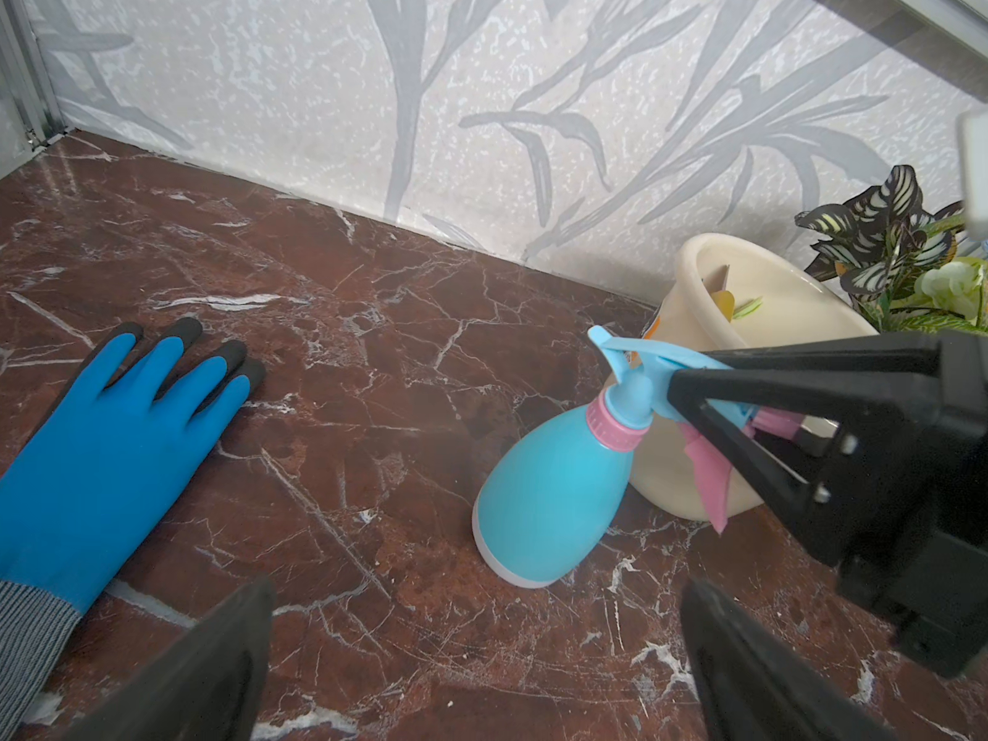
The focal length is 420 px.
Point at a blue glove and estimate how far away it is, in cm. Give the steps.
Location: (103, 469)
Edges: (38, 430), (156, 523)
Size in pixels = sqrt((156 - 38)^2 + (523 - 430)^2) = 150 px
Actual size ≈ 8.9 cm
Distance = focal length * actual size / size in pixels = 420 * 8.9 / 150 = 24.9 cm
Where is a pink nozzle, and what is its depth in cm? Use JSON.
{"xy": [622, 438], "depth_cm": 21.4}
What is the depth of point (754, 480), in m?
0.164
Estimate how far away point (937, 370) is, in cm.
13.2
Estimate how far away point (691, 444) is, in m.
0.194
